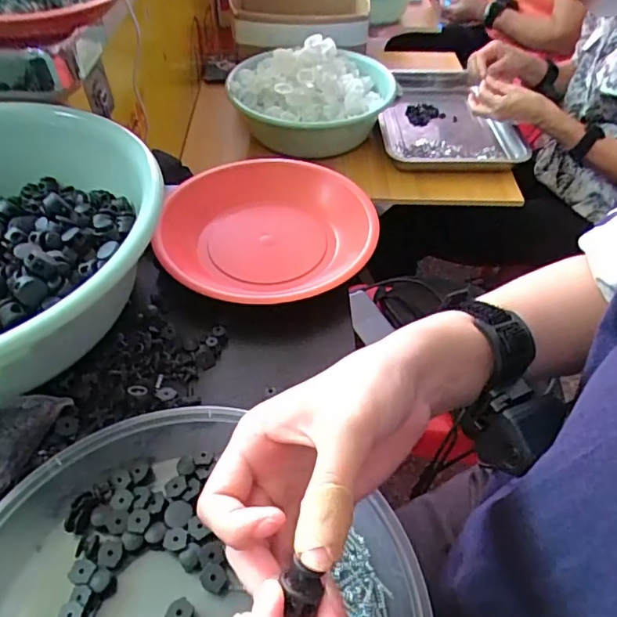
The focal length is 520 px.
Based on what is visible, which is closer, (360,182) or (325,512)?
(325,512)

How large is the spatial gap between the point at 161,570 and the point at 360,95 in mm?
893

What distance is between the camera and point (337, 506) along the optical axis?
7.71 inches

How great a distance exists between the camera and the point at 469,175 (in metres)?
0.941

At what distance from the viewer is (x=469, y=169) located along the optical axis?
0.951 meters

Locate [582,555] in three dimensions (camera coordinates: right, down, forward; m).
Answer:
(0.110, 0.099, 0.209)

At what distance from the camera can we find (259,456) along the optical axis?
232 mm

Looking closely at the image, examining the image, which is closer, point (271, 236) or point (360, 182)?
point (271, 236)

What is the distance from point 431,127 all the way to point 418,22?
0.903 metres

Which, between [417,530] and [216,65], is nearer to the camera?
[417,530]

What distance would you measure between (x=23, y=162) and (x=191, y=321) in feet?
0.731

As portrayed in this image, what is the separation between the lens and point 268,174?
52.9cm

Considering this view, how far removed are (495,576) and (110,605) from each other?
208mm

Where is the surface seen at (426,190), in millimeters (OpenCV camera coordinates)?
(209, -209, 922)

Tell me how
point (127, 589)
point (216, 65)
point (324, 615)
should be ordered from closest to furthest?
point (324, 615) → point (127, 589) → point (216, 65)

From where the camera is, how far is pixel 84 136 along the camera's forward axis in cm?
44.8

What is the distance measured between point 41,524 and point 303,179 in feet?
1.210

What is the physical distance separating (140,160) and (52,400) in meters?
0.188

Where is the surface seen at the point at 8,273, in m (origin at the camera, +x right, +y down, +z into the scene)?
(-0.195, -0.023, 0.338)

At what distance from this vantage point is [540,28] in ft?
4.738

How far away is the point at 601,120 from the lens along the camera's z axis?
103.6cm

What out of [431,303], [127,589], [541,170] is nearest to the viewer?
[127,589]

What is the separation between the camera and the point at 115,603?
0.926 ft
